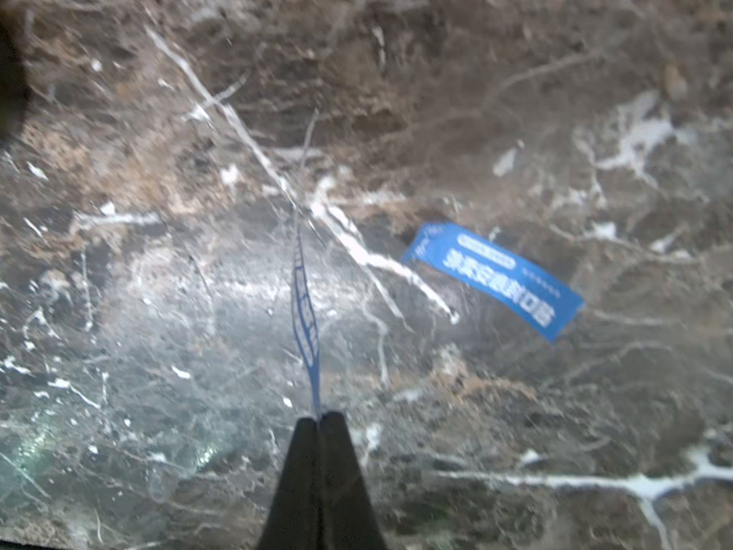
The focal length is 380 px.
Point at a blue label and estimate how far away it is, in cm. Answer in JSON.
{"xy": [491, 279], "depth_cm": 16.3}
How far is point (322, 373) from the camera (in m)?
0.187
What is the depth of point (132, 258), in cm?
18.1
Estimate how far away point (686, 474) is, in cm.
18.0
